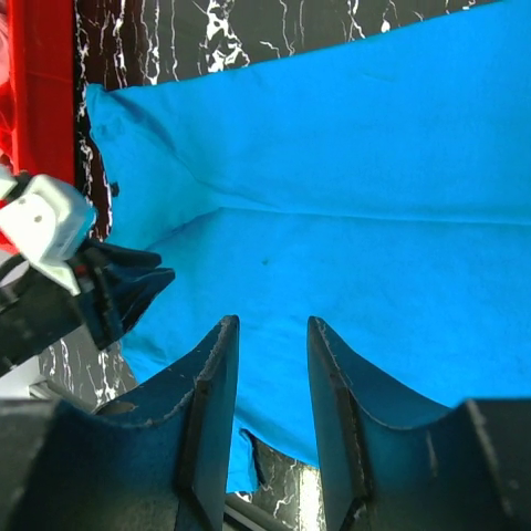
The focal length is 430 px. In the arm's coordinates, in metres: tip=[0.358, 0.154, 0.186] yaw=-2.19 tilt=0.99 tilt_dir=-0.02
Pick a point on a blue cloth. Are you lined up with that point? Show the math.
Blue cloth: pixel (413, 187)
Where the gripper would land if it went straight down: (448, 278)
Offset right in the image ≈ -0.024 m
Offset up in the image ≈ 0.059 m
Image right, in the arm's axes = (cos(yaw), sin(yaw)) = (cos(-2.19), sin(-2.19)) = (-0.580, -0.814)
Image up, in the arm's axes = (-sin(yaw), cos(yaw)) = (0.814, -0.580)
Move = offset right · image right + offset up · image up = -0.024 · (-0.580, -0.814) + 0.059 · (0.814, -0.580) = (0.062, -0.015) m
New position = tip + move = (0.358, 0.154) + (0.062, -0.015) = (0.420, 0.139) m
Length of the move = √(0.062² + (-0.015)²) = 0.064 m
Lined up (within 0.02 m)? 0.064 ≥ 0.02, so no
